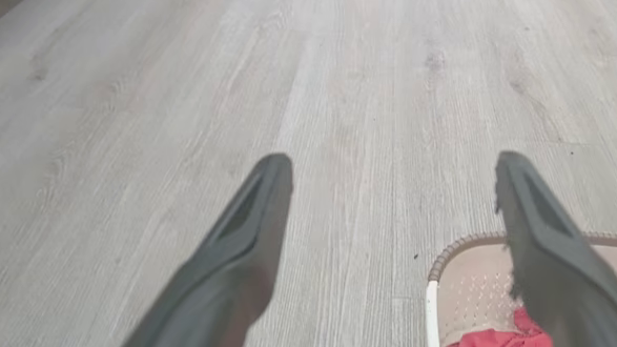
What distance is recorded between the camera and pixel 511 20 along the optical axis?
114.9 cm

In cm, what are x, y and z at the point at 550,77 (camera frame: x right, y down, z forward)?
(48.9, -19.3, 97.5)

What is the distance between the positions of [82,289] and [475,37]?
866mm

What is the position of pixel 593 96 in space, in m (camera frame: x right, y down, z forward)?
(0.555, -0.147, 0.925)

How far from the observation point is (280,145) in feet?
2.782

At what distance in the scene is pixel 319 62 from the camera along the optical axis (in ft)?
3.344

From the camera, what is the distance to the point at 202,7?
1.179 m

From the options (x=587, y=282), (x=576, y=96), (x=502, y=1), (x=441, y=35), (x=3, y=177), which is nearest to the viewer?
(x=587, y=282)

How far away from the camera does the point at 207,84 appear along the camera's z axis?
0.971m

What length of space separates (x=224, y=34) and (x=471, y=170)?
1.974 ft

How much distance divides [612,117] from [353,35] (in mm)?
554

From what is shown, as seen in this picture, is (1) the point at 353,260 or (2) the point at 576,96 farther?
(2) the point at 576,96

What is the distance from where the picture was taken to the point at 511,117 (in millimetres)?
886

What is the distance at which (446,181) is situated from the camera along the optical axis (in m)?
0.777

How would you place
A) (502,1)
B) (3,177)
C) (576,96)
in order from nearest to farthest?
1. (3,177)
2. (576,96)
3. (502,1)

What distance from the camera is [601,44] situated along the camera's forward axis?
106.9 cm

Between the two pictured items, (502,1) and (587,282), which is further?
(502,1)

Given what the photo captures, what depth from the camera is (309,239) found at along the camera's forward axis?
716 mm

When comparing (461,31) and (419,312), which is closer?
(419,312)

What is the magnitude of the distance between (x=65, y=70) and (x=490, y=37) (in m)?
0.852

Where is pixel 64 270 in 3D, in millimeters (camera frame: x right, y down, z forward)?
(-292, 115, 706)

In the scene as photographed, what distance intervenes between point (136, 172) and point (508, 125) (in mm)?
606

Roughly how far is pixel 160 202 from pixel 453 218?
411 millimetres
